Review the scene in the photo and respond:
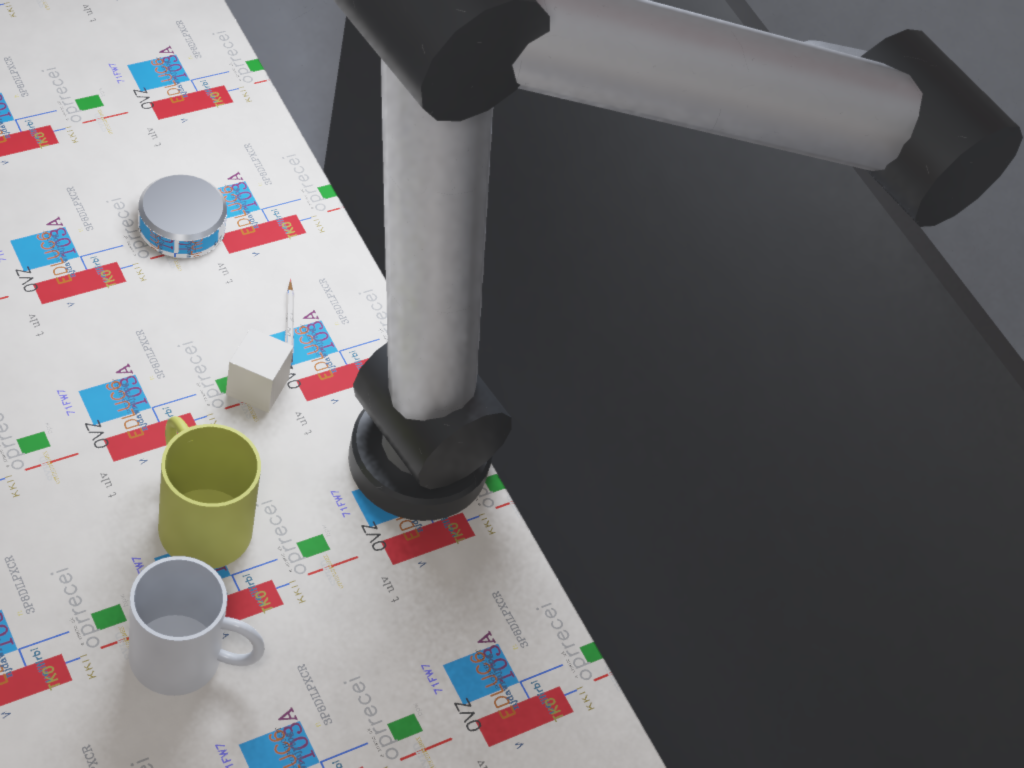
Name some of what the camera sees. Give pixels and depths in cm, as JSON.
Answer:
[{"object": "mug", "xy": [209, 479], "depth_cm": 158.4}]

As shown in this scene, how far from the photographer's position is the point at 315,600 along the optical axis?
1.556 metres

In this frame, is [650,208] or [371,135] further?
[371,135]

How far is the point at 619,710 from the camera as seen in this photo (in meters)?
1.549

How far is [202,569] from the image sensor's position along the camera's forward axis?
1450mm

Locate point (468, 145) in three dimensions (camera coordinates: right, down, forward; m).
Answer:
(-0.030, -0.162, 1.218)

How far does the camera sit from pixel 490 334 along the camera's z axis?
7.953ft

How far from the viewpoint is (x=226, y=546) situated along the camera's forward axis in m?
1.533

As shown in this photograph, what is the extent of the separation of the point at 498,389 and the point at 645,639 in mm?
411

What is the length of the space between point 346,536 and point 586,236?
0.633m

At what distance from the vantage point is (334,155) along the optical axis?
108.28 inches

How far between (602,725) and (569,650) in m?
0.074

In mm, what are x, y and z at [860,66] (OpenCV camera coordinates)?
(245, -223, 1261)

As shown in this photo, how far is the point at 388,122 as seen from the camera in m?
1.215

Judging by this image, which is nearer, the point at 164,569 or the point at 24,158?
the point at 164,569

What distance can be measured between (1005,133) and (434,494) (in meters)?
0.600

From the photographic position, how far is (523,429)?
7.931 feet

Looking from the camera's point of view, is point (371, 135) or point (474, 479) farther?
point (371, 135)
